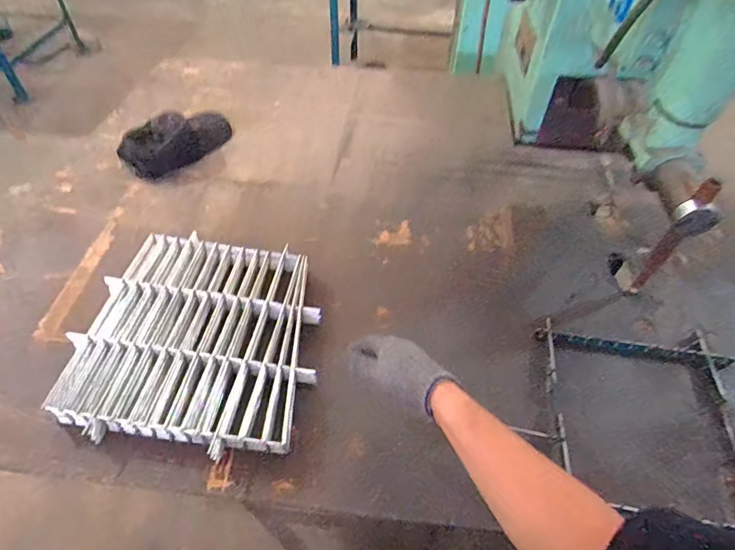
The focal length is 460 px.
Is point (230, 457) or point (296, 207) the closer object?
point (230, 457)

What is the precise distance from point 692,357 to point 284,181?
2.782 ft

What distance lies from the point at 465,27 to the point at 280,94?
3.419ft

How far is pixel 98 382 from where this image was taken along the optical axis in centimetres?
67.9

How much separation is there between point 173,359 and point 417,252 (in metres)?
0.48

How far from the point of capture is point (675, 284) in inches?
35.10

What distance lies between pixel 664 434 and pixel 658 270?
0.35m

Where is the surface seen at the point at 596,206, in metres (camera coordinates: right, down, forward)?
(0.502, -0.150, 1.010)

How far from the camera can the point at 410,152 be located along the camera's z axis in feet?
3.73

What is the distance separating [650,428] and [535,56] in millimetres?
848

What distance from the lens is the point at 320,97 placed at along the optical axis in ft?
4.18

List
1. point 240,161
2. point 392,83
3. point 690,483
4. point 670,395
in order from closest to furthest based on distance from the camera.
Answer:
point 690,483, point 670,395, point 240,161, point 392,83

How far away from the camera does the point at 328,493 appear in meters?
0.64

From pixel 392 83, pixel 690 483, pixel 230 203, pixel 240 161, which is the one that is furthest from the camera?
pixel 392 83

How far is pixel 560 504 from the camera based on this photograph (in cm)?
43.1

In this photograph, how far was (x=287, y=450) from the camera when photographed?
25.10 inches

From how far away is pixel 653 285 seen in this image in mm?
901

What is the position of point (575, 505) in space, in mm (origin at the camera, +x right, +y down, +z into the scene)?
(196, 217, 425)

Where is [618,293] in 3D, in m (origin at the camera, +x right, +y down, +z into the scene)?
(0.462, 0.035, 0.842)

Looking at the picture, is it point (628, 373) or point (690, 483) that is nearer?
point (690, 483)

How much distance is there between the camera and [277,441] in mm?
627

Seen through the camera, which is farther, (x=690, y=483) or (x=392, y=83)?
(x=392, y=83)

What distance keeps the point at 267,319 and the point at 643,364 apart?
2.025 ft
